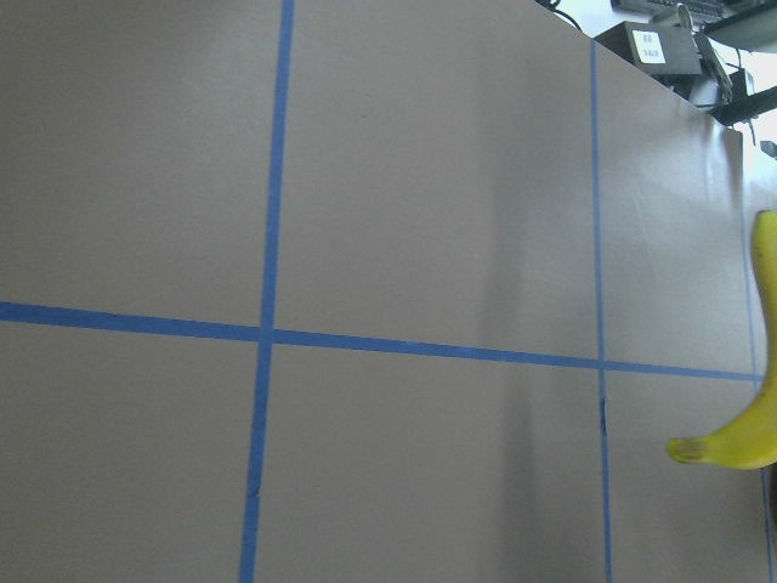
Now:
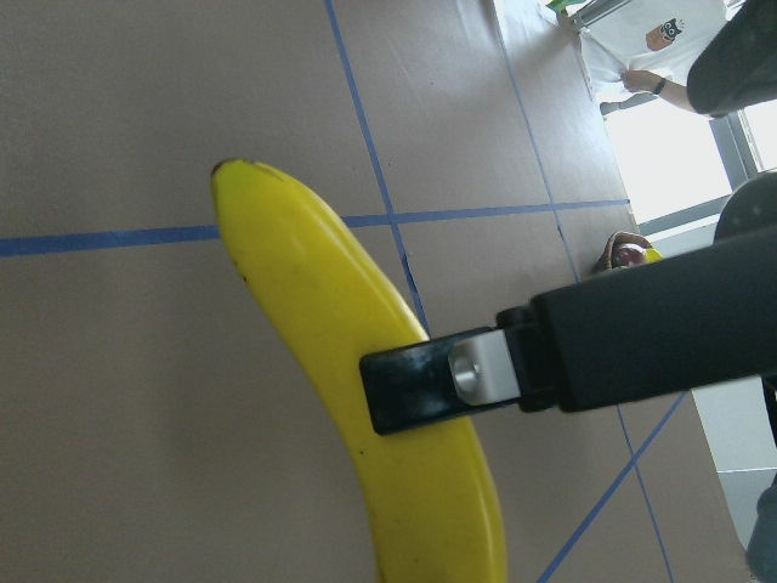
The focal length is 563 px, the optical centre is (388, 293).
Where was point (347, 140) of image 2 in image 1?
[582, 289]
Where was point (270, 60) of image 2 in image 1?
[539, 216]
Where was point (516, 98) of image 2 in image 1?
[743, 264]
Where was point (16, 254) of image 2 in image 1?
[348, 347]
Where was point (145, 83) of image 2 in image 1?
[450, 230]
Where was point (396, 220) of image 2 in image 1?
[604, 366]
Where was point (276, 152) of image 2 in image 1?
[525, 293]
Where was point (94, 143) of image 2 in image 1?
[409, 273]
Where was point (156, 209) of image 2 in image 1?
[434, 328]
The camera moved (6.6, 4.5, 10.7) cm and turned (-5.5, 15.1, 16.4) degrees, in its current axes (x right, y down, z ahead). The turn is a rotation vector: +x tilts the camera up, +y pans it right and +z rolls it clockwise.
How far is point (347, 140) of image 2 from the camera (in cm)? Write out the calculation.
In image 1: (582, 289)
Lens distortion: small
With the camera's turn undone = (582, 289) rotated by (5.5, -15.1, -16.4) degrees = (413, 205)
Parallax in x = 413 - 347 = 66 px
Pixels from centre = 413 - 388 = 25 px
Depth = (focal length * move right - pixels from centre * move ahead) / parallax = (563 * 6.6 - 25 * 10.7) / 66 = (3715.8 - 267.5) / 66 = 3448.3 / 66 = 52.2 cm
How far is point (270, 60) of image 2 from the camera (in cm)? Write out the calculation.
In image 1: (539, 216)
Lens distortion: small
With the camera's turn undone = (539, 216) rotated by (5.5, -15.1, -16.4) degrees = (355, 145)
Parallax in x = 355 - 270 = 85 px
Pixels from centre = 355 - 388 = -33 px
Depth = (focal length * move right - pixels from centre * move ahead) / parallax = (563 * 6.6 - (-33) * 10.7) / 85 = (3715.8 - (-353.1)) / 85 = 4068.9 / 85 = 47.9 cm
